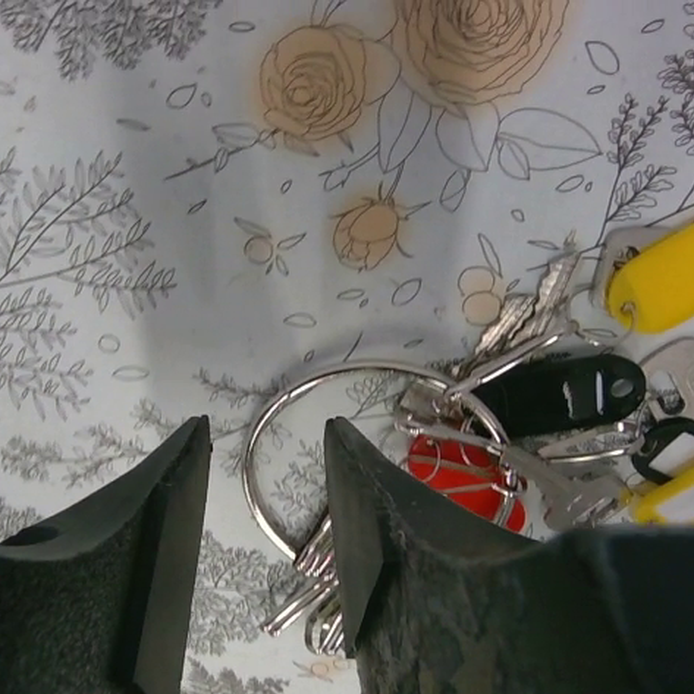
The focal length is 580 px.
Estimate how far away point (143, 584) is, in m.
0.073
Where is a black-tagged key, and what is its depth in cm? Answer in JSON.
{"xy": [545, 396], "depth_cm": 15.9}
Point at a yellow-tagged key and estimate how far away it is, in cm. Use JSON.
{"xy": [684, 272], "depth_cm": 14.3}
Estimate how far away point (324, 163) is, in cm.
14.9
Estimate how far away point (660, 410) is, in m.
0.164
